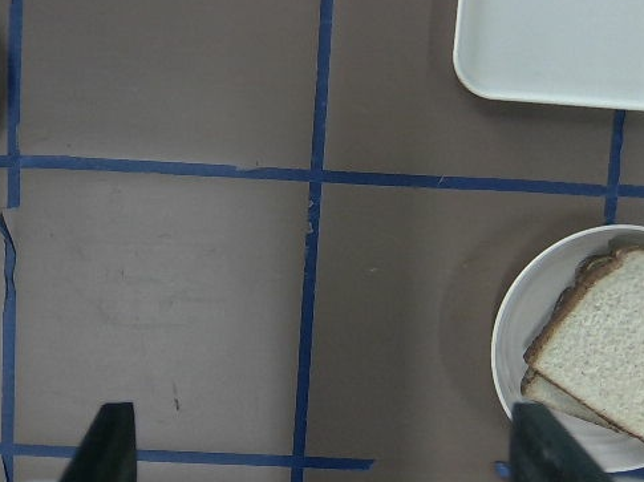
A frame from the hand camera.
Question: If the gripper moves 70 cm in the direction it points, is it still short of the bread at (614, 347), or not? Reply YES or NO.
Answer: NO

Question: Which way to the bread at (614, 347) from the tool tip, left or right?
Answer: For the bread at (614, 347), it's right.

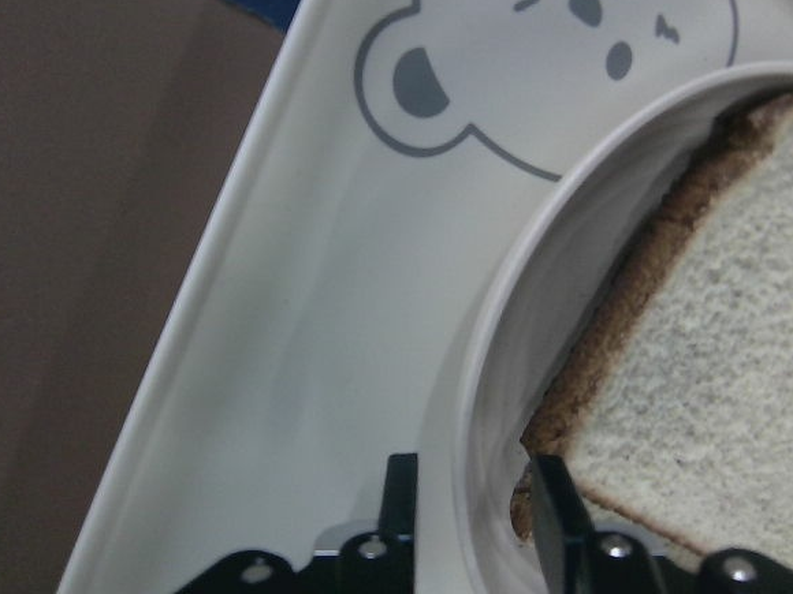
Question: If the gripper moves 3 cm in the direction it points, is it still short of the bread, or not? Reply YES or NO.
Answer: NO

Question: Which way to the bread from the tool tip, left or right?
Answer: For the bread, it's right.

